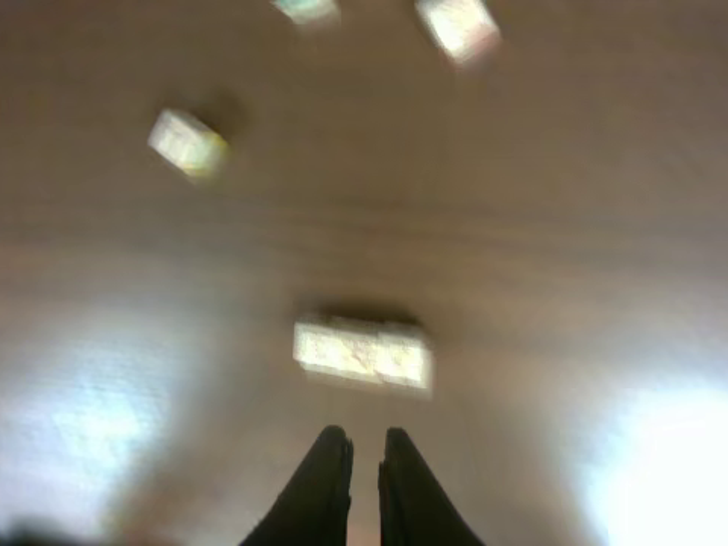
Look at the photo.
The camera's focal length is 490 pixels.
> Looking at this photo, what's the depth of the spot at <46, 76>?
The depth is 39.4 centimetres.
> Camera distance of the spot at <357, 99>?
34.5 centimetres or so.
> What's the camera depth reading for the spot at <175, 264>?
Maybe 39.9 centimetres.
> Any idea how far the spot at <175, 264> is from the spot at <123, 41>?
approx 17.6 centimetres
